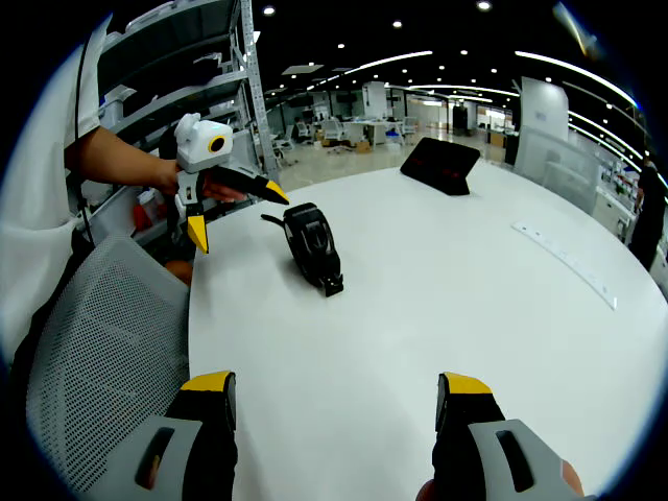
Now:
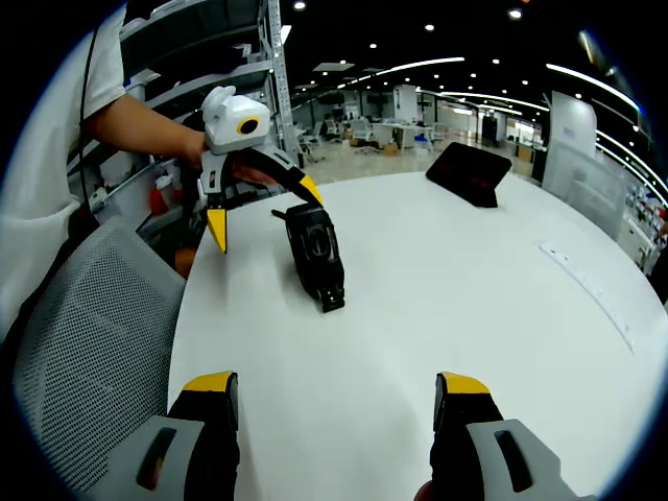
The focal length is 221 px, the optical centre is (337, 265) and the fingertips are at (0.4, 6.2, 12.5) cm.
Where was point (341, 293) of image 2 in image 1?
[340, 279]
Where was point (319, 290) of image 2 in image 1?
[321, 278]
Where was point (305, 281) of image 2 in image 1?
[306, 271]
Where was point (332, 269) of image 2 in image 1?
[330, 260]
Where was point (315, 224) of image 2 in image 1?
[313, 221]
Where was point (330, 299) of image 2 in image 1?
[331, 284]
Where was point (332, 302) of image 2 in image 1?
[333, 286]
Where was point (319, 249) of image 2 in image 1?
[319, 242]
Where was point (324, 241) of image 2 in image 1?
[322, 235]
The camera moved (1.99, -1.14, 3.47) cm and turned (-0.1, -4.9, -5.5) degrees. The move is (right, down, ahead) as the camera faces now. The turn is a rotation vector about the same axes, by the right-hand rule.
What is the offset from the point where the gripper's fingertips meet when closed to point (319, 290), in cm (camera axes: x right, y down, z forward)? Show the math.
In image 1: (321, 278)
Lens distortion: small
Without the rotation = (321, 278) rotated by (0.1, 4.9, 5.5) degrees = (339, 277)
Parallax in x = 339 − 319 = 20 px
Pixels from centre = 339 − 337 = 2 px
Depth = (focal length × move right − pixels from centre × move ahead) ÷ parallax = (221 × 1.99 − 2 × 3.47) ÷ 20 = (439.79 − 6.94) ÷ 20 = 432.85 ÷ 20 = 21.6 cm
Right of the camera = (x − centre x) × depth ÷ focal length = (319 − 337) × 21.6 ÷ 221 = -1.8 cm
Down from the camera = (y − centre y) × depth ÷ focal length = (290 − 265) × 21.6 ÷ 221 = 2.4 cm
Offset = (right, down, depth) − fingertips = (-1.8, 2.4, 21.6) − (0.4, 6.2, 12.5) = (-2.2, -3.8, 9.1) cm
Would closing now pinch that exact spot? no
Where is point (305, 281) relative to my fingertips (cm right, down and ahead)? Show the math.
In image 1: (306, 271)
Lens distortion: small
Without the rotation = (306, 271) rotated by (0.1, 4.9, 5.5) degrees = (325, 268)
Parallax in x = 325 − 305 = 20 px
Pixels from centre = 325 − 337 = -12 px
Depth = (focal length × move right − pixels from centre × move ahead) ÷ parallax = (221 × 1.99 − (-12) × 3.47) ÷ 20 = (439.79 − (-41.64)) ÷ 20 = 481.43 ÷ 20 = 24.1 cm
Right of the camera = (x − centre x) × depth ÷ focal length = (305 − 337) × 24.1 ÷ 221 = -3.5 cm
Down from the camera = (y − centre y) × depth ÷ focal length = (281 − 265) × 24.1 ÷ 221 = 1.7 cm
Offset = (right, down, depth) − fingertips = (-3.5, 1.7, 24.1) − (0.4, 6.2, 12.5) = (-3.9, -4.5, 11.6) cm
Would closing now pinch that exact spot? no
